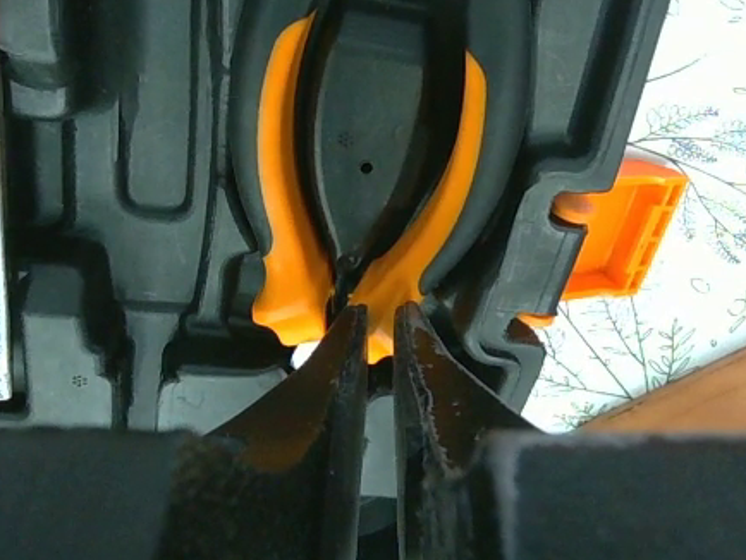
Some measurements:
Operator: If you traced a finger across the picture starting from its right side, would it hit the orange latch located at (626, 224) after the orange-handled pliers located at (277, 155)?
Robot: no
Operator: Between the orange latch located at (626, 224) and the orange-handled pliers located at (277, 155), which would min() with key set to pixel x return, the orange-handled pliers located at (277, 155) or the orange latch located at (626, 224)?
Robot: the orange-handled pliers
